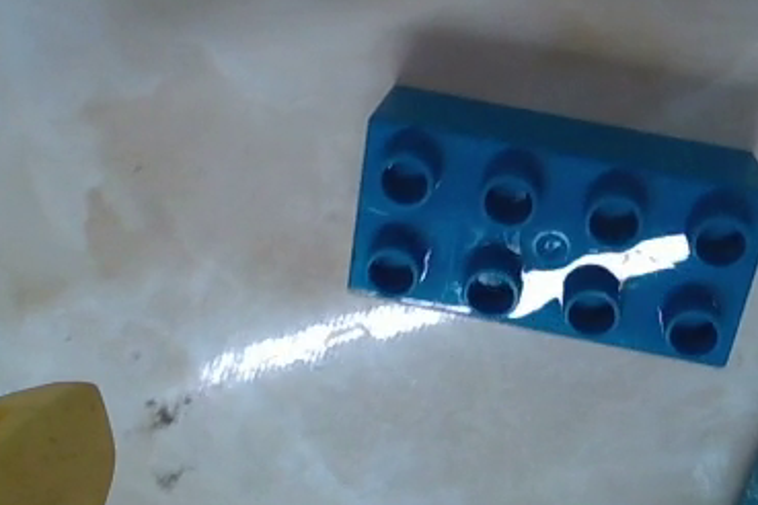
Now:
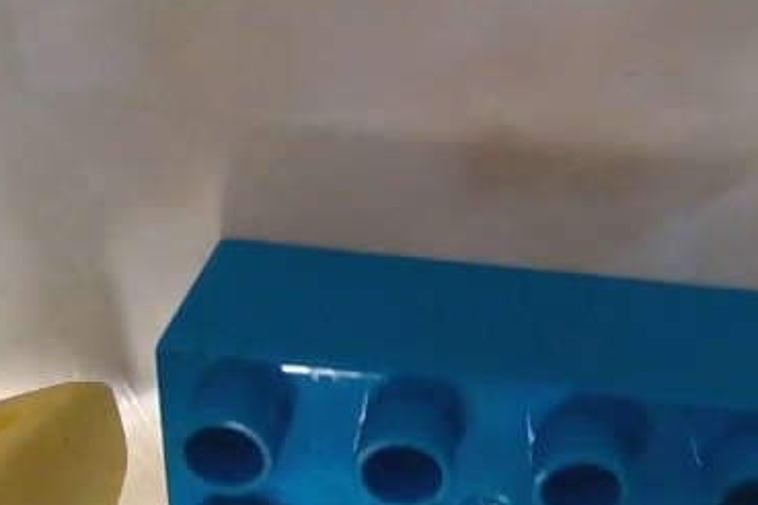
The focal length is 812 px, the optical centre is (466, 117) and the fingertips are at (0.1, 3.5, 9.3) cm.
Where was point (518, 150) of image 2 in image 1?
[590, 40]
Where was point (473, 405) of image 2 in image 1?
[550, 173]
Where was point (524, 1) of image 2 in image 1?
out of view
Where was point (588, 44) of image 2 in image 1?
out of view
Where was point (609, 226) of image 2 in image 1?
[643, 97]
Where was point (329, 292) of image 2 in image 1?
[466, 116]
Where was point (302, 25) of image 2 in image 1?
out of view
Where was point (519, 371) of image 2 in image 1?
[578, 154]
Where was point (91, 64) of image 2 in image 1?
out of view
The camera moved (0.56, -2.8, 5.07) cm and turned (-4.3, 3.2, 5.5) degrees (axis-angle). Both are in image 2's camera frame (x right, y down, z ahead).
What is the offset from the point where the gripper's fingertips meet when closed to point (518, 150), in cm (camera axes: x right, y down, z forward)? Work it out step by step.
Match in image 1: (590, 40)
Lens distortion: small
With the camera's turn undone = (590, 40) rotated by (4.3, -3.2, -5.5) degrees = (534, -31)
Shift in y = -31 - 150 = -181 px
Pixels from centre = -31 - 117 = -148 px
Depth = (focal length * move down - pixels from centre * move ahead) / shift = (812 * (-2.8) - (-148) * 5.07) / (-181) = (-2273.6 - (-750.36)) / (-181) = -1523.24 / (-181) = 8.4 cm
Right of the camera = (x - centre x) * depth / focal length = (518 - 466) * 8.4 / 812 = 0.5 cm
Down from the camera = (y - centre y) * depth / focal length = (150 - 117) * 8.4 / 812 = 0.3 cm
From the fingertips = (right, down, depth) - fingertips = (0.5, 0.3, 8.4) - (0.1, 3.5, 9.3) = (0.4, -3.2, -0.9) cm
Would closing now pinch that exact spot? no
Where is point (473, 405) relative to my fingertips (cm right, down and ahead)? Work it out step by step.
Match in image 1: (550, 173)
Lens distortion: small
With the camera's turn undone = (550, 173) rotated by (4.3, -3.2, -5.5) degrees = (506, 106)
Shift in y = 106 - 405 = -299 px
Pixels from centre = 106 - 117 = -11 px
Depth = (focal length * move down - pixels from centre * move ahead) / shift = (812 * (-2.8) - (-11) * 5.07) / (-299) = (-2273.6 - (-55.77)) / (-299) = -2217.83 / (-299) = 7.4 cm
Right of the camera = (x - centre x) * depth / focal length = (473 - 466) * 7.4 / 812 = 0.1 cm
Down from the camera = (y - centre y) * depth / focal length = (405 - 117) * 7.4 / 812 = 2.6 cm
From the fingertips = (right, down, depth) - fingertips = (0.1, 2.6, 7.4) - (0.1, 3.5, 9.3) = (0.0, -0.9, -1.9) cm
Would closing now pinch that exact spot? maybe
